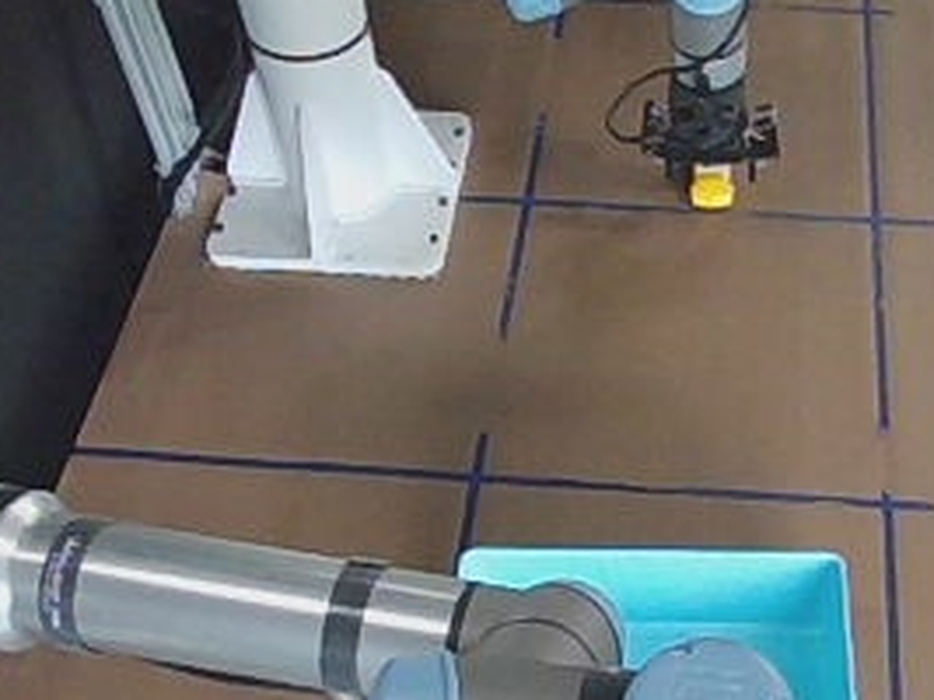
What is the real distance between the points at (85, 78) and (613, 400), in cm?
70.1
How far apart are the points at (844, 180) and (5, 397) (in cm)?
94.7
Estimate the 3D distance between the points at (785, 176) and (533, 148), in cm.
30.1
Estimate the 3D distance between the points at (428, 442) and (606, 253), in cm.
31.8
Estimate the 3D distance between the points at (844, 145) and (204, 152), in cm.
73.5
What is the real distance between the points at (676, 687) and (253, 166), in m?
1.130
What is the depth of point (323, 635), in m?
0.701
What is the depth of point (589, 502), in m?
1.235
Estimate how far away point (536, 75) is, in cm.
162.1
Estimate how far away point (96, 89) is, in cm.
144.5
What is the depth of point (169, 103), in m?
1.381
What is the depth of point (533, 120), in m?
1.568
